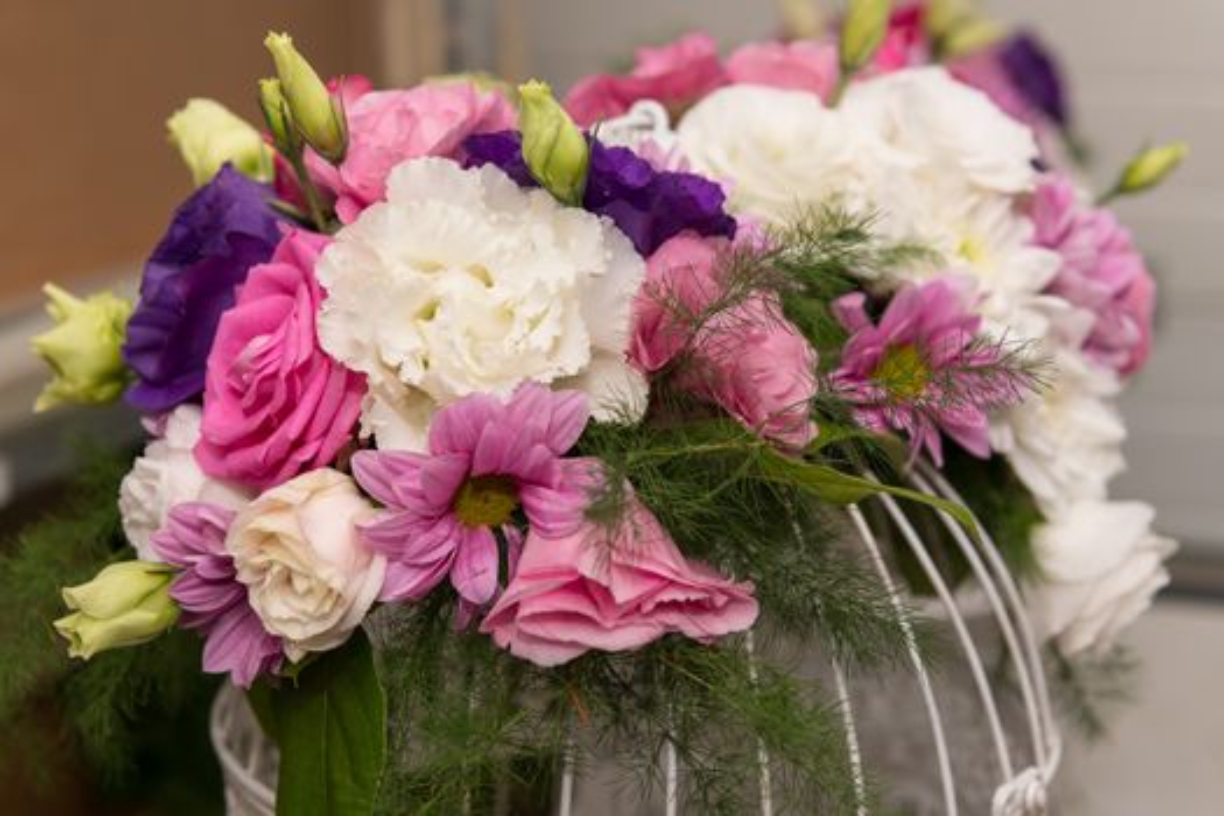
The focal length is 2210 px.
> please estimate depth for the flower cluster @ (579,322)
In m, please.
0.484 metres
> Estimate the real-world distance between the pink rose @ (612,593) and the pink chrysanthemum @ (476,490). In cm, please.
3.8 centimetres
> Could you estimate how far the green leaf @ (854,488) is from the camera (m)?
0.486 metres
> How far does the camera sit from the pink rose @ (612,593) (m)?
0.475 metres
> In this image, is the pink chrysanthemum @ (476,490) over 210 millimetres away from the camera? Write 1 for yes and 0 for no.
1
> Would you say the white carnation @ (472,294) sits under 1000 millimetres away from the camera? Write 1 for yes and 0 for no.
1
